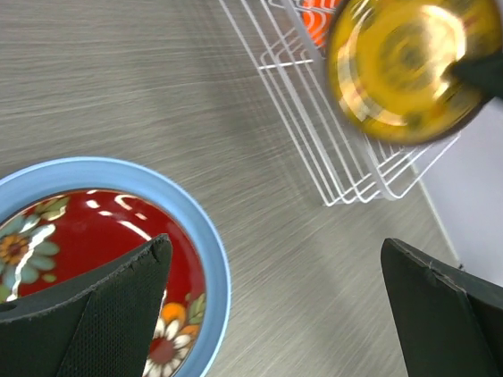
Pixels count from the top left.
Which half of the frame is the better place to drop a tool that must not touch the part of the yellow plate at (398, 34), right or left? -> left
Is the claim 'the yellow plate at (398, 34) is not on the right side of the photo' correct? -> no
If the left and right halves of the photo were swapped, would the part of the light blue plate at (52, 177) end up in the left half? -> no
